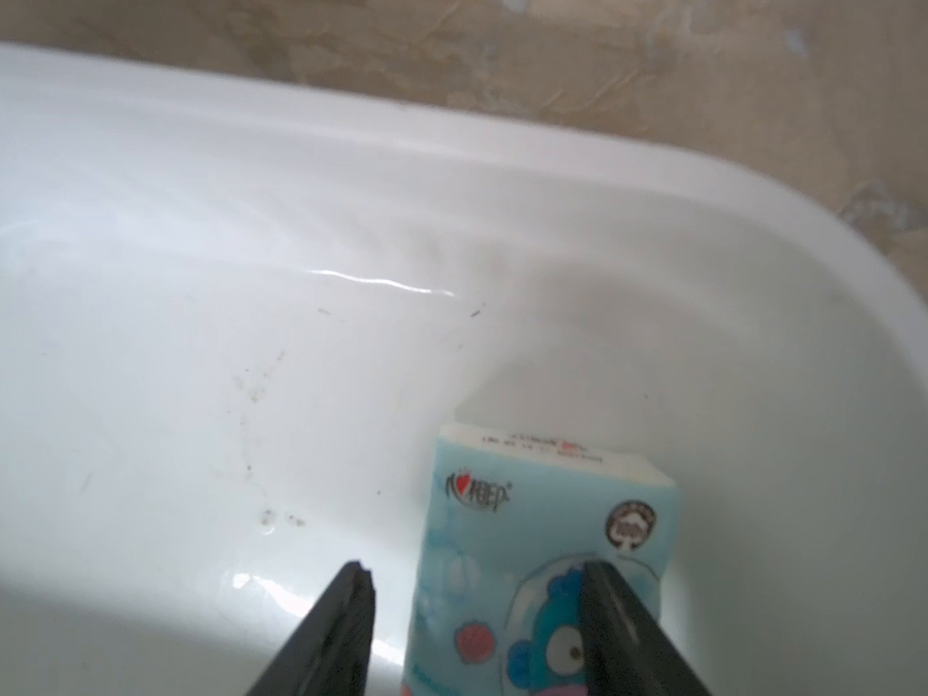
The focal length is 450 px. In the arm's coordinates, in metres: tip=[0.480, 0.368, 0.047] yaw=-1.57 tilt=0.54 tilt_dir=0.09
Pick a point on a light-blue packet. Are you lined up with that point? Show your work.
Light-blue packet: pixel (538, 503)
Spot straight below the gripper: (478, 592)
Offset right in the picture ≈ 0.013 m
Offset up in the picture ≈ 0.019 m
Picture right, in the arm's axes = (cos(yaw), sin(yaw)) = (cos(-1.57), sin(-1.57)) = (0.001, -1.000)
Picture up, in the arm's axes = (-sin(yaw), cos(yaw)) = (1.000, 0.001)
Move = offset right × picture right + offset up × picture up = 0.013 × (0.001, -1.000) + 0.019 × (1.000, 0.001) = (0.019, -0.013) m
Target = tip + move = (0.480, 0.368) + (0.019, -0.013) = (0.499, 0.355) m
Distance to move = √(0.019² + (-0.013)²) = 0.023 m
Lined up (within 0.02 m)? 0.023 ≥ 0.02, so no
